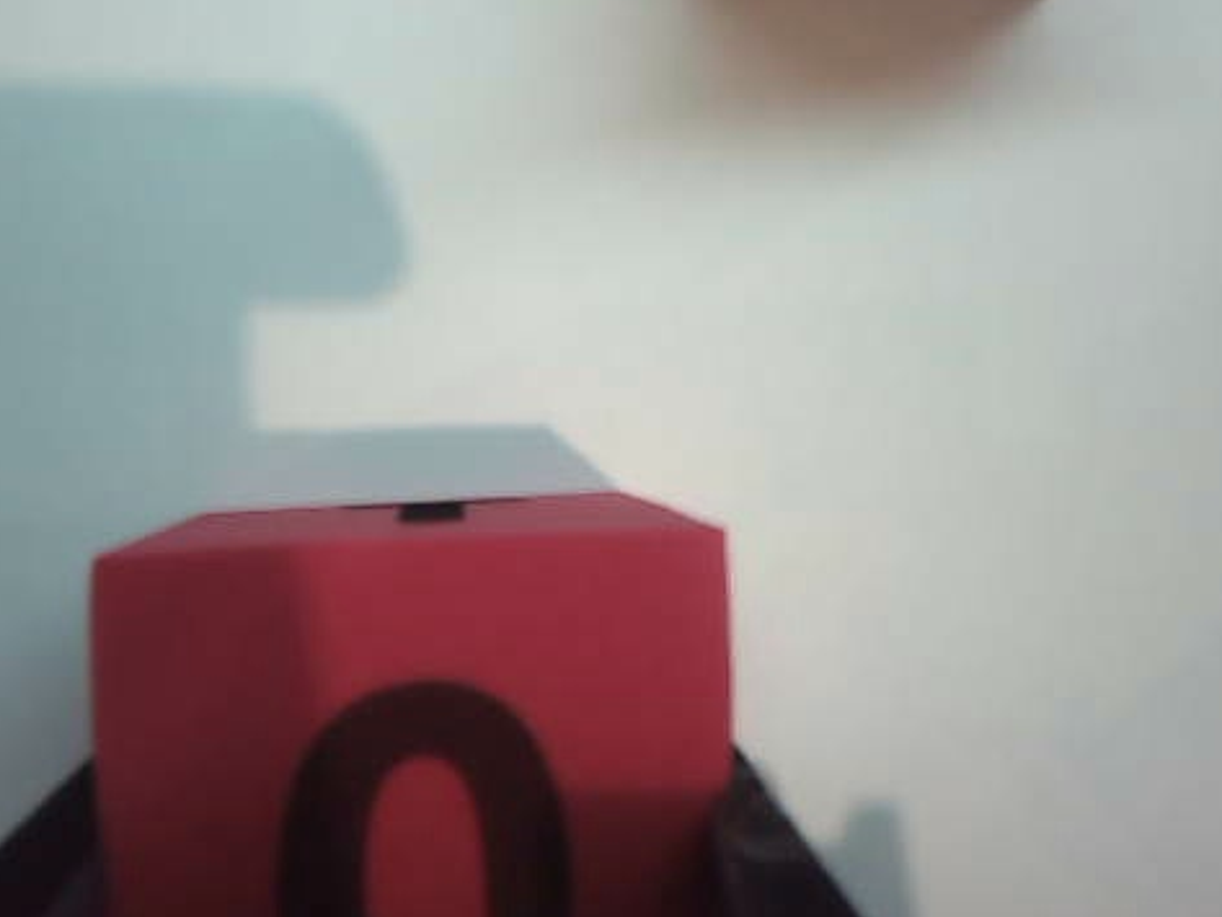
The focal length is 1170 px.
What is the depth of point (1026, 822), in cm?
14.5
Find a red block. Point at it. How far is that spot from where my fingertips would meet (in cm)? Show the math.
Where the fingertips would meet: pixel (424, 778), depth ≈ 9.5 cm
Red block: pixel (445, 711), depth ≈ 9.2 cm
Forward = object depth - fingertip depth = 9.2 - 9.5 = -0.3 cm
Right of the fingertips ≈ 0.2 cm
Down from the fingertips ≈ -0.6 cm
Distance = √(forward² + right² + down²) = √((-0.3)² + 0.2² + (-0.6)²) = 0.7 cm
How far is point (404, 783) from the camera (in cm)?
9.1
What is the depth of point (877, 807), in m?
0.144
